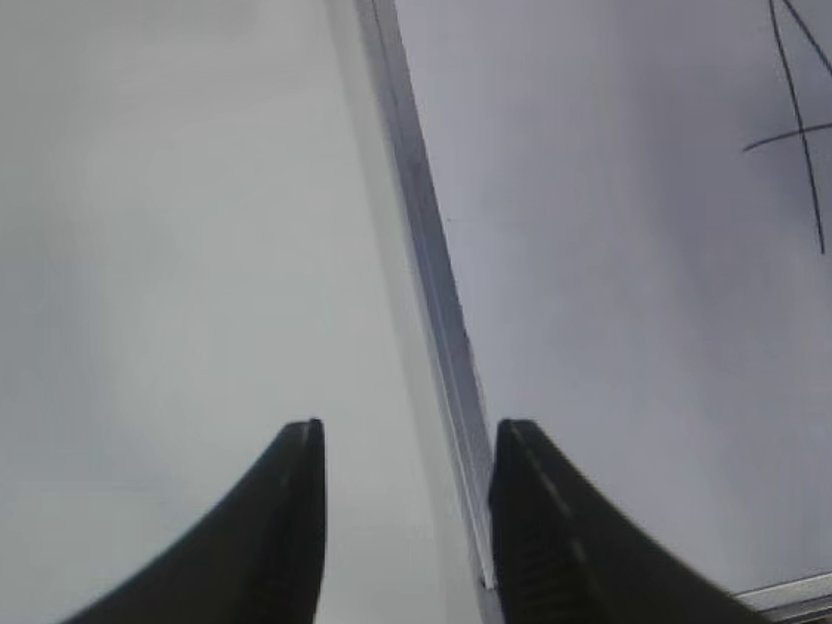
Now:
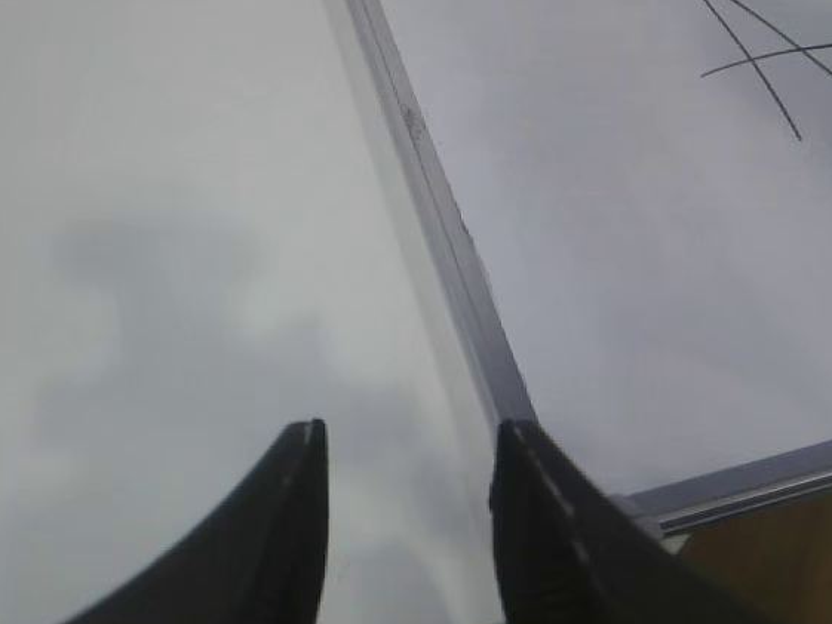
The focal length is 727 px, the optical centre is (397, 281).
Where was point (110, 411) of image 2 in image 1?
[130, 502]
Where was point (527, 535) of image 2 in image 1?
on the gripper
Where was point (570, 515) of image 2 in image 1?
on the gripper
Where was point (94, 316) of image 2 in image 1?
[103, 401]
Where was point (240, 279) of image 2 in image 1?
[245, 369]
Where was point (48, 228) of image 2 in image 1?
[42, 296]
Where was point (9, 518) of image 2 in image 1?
[50, 598]
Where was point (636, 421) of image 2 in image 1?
hidden
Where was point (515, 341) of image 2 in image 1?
hidden
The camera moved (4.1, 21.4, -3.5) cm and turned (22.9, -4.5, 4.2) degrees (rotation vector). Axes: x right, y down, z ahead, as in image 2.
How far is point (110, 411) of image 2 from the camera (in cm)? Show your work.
Same point in image 1: (130, 502)
Lens distortion: small
Without the rotation = (130, 502) rotated by (-22.9, 4.5, -4.2) degrees = (169, 897)
Shift in y = 897 − 411 = 486 px
Pixels from centre = 897 − 281 = 616 px
Depth = (focal length × move down − pixels from centre × move ahead) ÷ shift = (727 × 21.4 − 616 × (-3.5)) ÷ 486 = (15557.8 − (-2156)) ÷ 486 = 17713.8 ÷ 486 = 36.4 cm
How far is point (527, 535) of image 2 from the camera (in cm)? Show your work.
Same point in image 1: it moves with the camera, so can't triangulate
Depth by eye ≈ 9.6 cm
